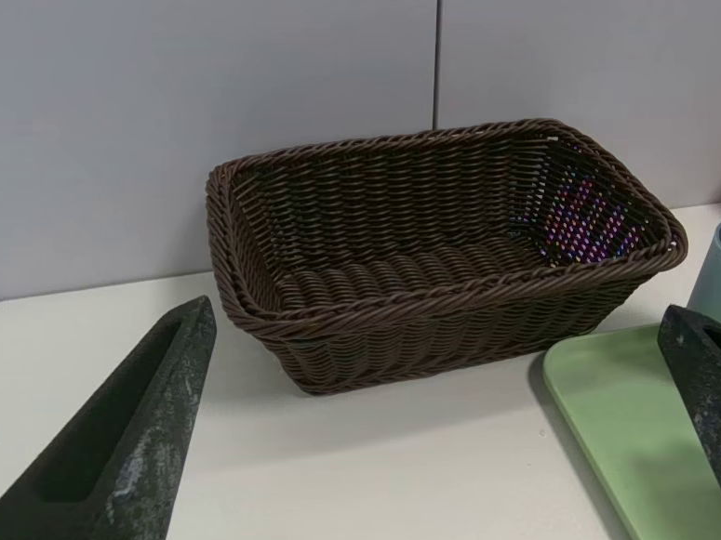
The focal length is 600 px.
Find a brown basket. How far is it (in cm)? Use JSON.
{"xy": [424, 252], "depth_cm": 52.3}
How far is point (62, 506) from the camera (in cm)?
7.3
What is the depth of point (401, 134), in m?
0.48
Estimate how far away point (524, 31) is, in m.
0.44
